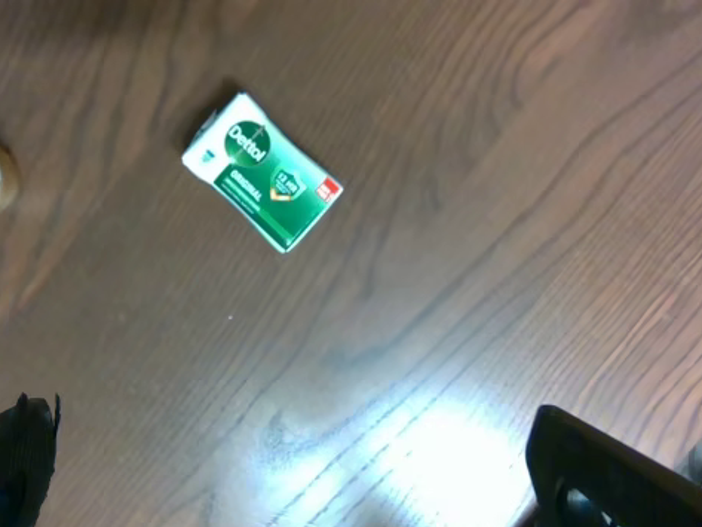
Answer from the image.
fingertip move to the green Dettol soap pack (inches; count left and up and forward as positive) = 1.2, 0.4, 8.5
